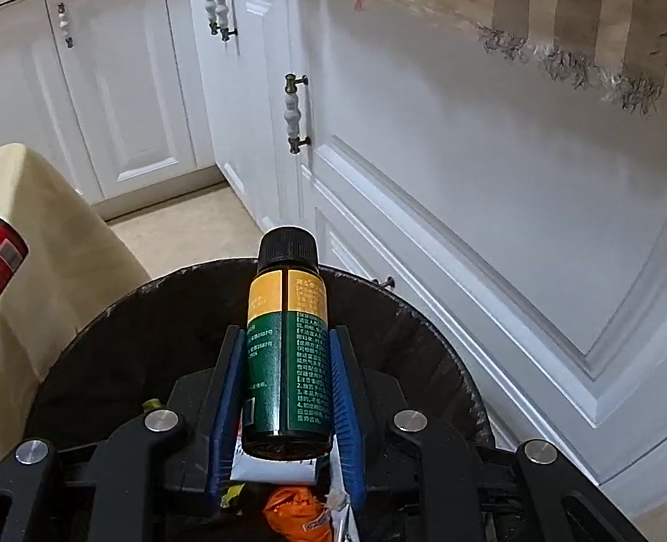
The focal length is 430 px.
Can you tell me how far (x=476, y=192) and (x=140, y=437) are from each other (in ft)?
1.075

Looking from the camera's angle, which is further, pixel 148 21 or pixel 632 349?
pixel 148 21

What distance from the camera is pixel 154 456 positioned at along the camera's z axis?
0.069 m

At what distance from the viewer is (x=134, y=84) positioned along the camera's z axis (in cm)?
93.7

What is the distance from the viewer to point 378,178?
0.481 m

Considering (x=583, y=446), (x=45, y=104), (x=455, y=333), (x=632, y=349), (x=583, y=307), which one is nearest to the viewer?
(x=632, y=349)

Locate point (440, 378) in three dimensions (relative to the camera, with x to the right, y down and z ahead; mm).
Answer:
(66, 66, 253)

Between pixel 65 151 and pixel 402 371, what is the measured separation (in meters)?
1.075

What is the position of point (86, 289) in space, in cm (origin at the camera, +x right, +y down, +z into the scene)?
(-24.0, 2.3, 37.2)

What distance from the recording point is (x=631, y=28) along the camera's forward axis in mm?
135

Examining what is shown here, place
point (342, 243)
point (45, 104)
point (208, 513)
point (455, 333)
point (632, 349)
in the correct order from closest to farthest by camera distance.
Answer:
point (208, 513), point (632, 349), point (455, 333), point (342, 243), point (45, 104)

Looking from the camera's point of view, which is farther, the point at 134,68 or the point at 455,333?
the point at 134,68

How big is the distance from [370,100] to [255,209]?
62.2 centimetres

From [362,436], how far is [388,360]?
208 mm

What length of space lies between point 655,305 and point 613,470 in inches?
6.57

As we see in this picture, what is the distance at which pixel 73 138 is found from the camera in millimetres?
936

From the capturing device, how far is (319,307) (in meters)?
0.122

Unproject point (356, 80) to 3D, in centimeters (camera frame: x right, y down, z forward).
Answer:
(2.8, -20.2, 42.6)

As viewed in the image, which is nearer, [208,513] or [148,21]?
[208,513]

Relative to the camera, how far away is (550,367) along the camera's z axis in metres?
0.332

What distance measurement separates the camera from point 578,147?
23.7 cm

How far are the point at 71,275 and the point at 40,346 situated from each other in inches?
5.51

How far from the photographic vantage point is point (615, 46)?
0.482 feet
